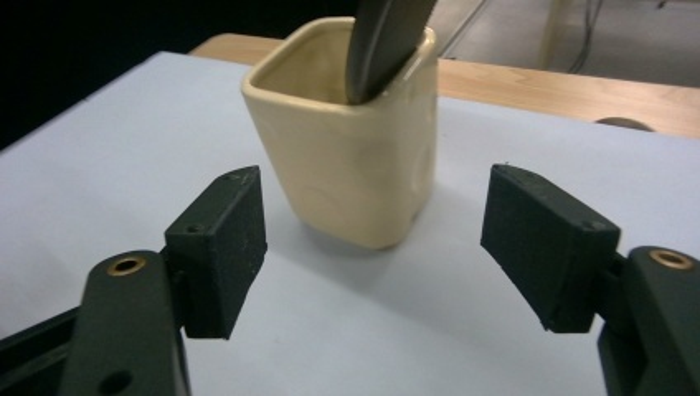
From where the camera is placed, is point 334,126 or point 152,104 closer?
point 334,126

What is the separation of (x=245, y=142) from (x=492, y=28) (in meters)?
1.822

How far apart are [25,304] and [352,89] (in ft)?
0.896

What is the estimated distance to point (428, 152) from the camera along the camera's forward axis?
0.693ft

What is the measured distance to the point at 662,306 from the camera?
5.6 cm

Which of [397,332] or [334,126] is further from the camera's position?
[397,332]

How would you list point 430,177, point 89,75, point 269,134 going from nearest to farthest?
point 269,134 → point 430,177 → point 89,75

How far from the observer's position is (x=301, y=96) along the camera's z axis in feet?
0.719

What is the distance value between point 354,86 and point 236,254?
3.65 inches

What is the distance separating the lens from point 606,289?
0.072 m

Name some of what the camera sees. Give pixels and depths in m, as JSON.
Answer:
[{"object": "cup", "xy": [350, 155], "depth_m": 0.162}]

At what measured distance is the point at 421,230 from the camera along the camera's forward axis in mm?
238

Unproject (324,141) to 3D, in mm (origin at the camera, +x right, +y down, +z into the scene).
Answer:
(-11, -26, 163)

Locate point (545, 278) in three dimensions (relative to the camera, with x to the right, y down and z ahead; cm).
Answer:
(4.4, 1.8, 8.0)

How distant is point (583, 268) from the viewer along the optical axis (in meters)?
0.074

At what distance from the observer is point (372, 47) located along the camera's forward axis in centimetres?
13.6

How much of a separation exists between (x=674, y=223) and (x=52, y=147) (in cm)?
53.6

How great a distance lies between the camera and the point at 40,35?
0.851 m
